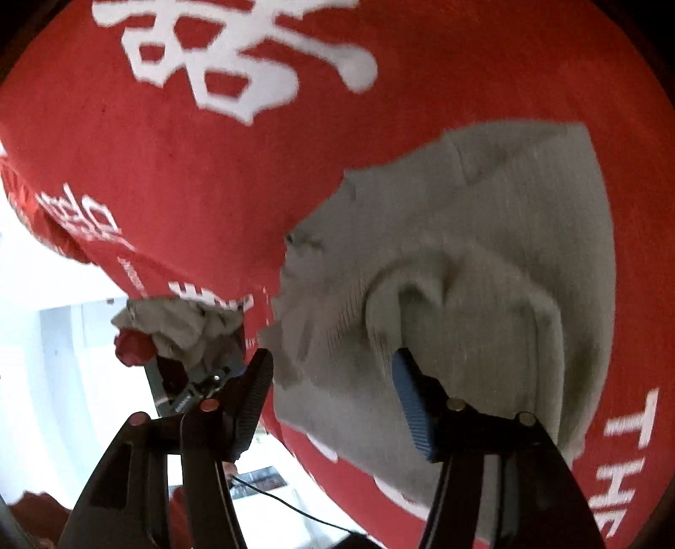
1. Can you tell how far point (155, 328) is from the camera (centimetres)?
The camera is 83.0 cm from point (155, 328).
2. If you stretched a string from point (449, 372) straight to point (177, 301), how long would it be (centimetres)?
About 94.3 cm, straight-line.
3. Estimate the camera's range to point (444, 377). Answer in centimetres.
That's 14.2 cm.
4. Estimate how far point (212, 330) lies from point (444, 377) in the physical scene. Answer in centimetres.
That's roughly 90.8 cm.
5. Point (157, 455) — depth (centimetres)?
Estimated at 5.6 cm.
6. camera to point (177, 301) distance pls
Answer in centimetres.
Close to 83.3 cm.
7. Which is farther away in this picture, point (503, 407) or point (449, 372)?
Probably point (449, 372).
8. Let me know the depth of point (212, 330). Answer in centimetres.
The depth is 88.2 cm.
